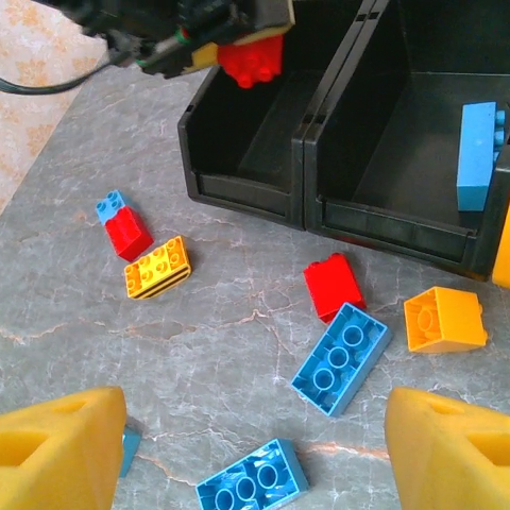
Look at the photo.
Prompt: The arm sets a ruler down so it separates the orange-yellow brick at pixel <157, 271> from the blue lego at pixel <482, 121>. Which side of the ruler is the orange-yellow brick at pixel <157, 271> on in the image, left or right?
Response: left

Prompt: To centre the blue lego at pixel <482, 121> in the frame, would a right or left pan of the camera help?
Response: right

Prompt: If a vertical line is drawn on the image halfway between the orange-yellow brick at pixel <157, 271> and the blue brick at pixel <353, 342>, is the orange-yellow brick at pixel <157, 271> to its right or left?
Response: left

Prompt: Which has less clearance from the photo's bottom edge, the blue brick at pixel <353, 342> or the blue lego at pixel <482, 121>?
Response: the blue brick

